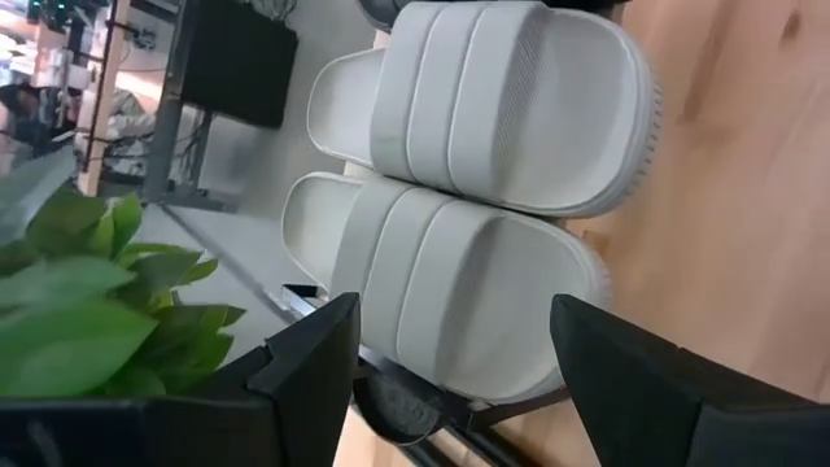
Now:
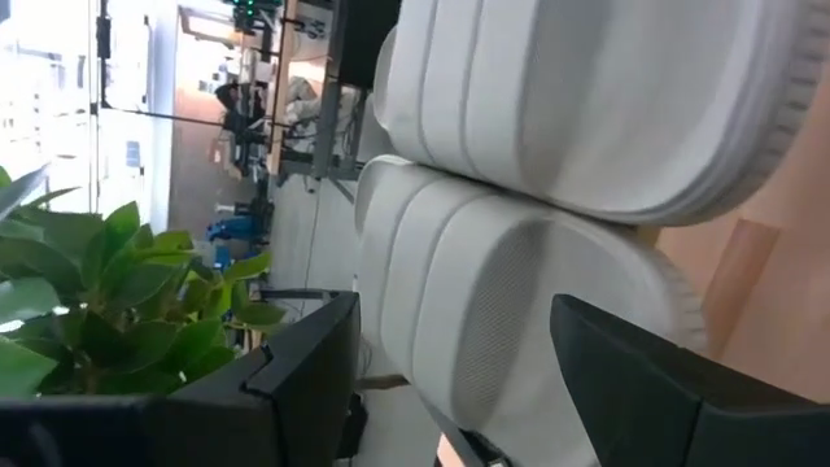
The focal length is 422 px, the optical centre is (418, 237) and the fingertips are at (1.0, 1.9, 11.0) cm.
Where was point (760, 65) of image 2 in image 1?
[639, 121]
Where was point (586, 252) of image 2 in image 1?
[535, 239]
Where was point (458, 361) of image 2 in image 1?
[442, 330]
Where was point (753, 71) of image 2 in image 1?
[636, 124]
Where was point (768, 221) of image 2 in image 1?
[602, 231]
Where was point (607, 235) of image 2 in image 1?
[549, 225]
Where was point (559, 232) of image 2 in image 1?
[510, 225]
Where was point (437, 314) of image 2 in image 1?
[422, 294]
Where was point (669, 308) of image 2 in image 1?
[598, 282]
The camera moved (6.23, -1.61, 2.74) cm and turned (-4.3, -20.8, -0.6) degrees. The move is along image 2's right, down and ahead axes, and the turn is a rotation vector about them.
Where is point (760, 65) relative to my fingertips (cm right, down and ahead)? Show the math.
In image 1: (639, 121)
Lens distortion: small
Without the rotation = (639, 121) rotated by (4.3, 20.8, 0.6) degrees = (909, 43)
Disparity in x = 909 - 760 = 149 px
Pixels from centre = 909 - 418 = 491 px
Depth = (focal length * move right - pixels from centre * move ahead) / disparity = (422 * 6.23 - 491 * 2.74) / 149 = (2629.06 - 1345.34) / 149 = 1283.72 / 149 = 8.6 cm
Right of the camera = (x - centre x) * depth / focal length = (760 - 418) * 8.6 / 422 = 7.0 cm
Down from the camera = (y - centre y) * depth / focal length = (65 - 237) * 8.6 / 422 = -3.5 cm
Offset = (right, down, depth) - fingertips = (7.0, -3.5, 8.6) - (1.0, 1.9, 11.0) = (6.0, -5.4, -2.4) cm
Is that point where the fingertips would close? no
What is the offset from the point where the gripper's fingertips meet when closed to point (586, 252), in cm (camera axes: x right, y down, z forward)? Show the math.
In image 1: (535, 239)
Lens distortion: small
Without the rotation = (535, 239) rotated by (4.3, 20.8, 0.6) degrees = (729, 207)
Disparity in x = 729 - 586 = 143 px
Pixels from centre = 729 - 418 = 311 px
Depth = (focal length * move right - pixels from centre * move ahead) / disparity = (422 * 6.23 - 311 * 2.74) / 143 = (2629.06 - 852.14) / 143 = 1776.92 / 143 = 12.4 cm
Right of the camera = (x - centre x) * depth / focal length = (586 - 418) * 12.4 / 422 = 4.9 cm
Down from the camera = (y - centre y) * depth / focal length = (252 - 237) * 12.4 / 422 = 0.4 cm
Offset = (right, down, depth) - fingertips = (4.9, 0.4, 12.4) - (1.0, 1.9, 11.0) = (3.9, -1.5, 1.4) cm
Is that point where the fingertips would close? no
